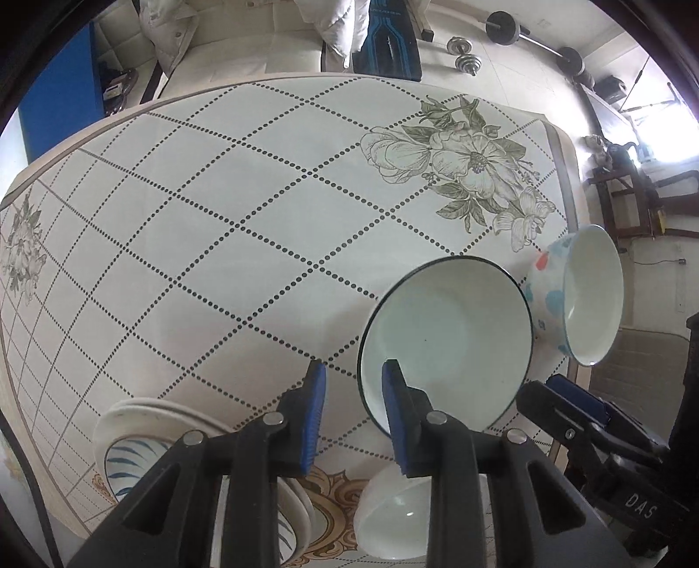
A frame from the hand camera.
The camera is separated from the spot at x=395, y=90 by 17 centimetres.
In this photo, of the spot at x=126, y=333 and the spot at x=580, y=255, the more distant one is the spot at x=580, y=255.
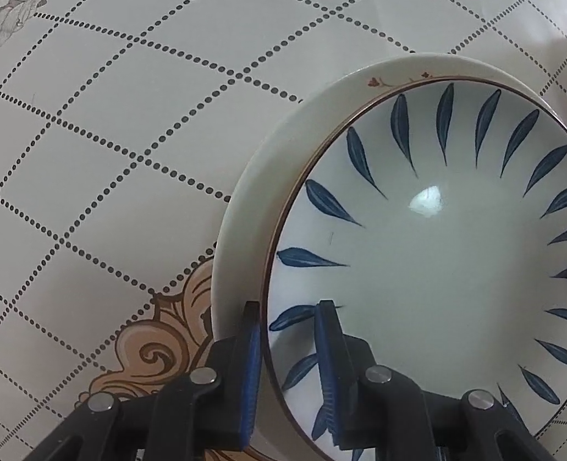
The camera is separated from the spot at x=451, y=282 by 14 centimetres.
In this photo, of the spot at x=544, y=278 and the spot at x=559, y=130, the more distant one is the spot at x=544, y=278.
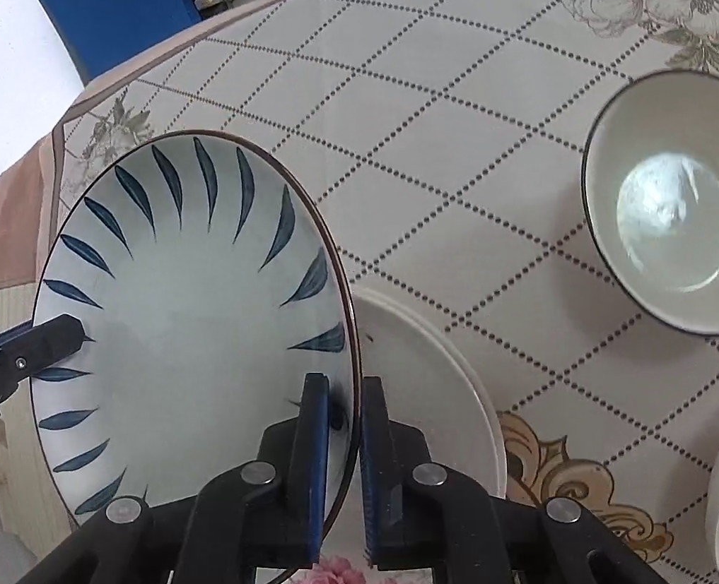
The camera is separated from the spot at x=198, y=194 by 16 centimetres.
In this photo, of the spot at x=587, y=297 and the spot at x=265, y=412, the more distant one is the spot at x=587, y=297.
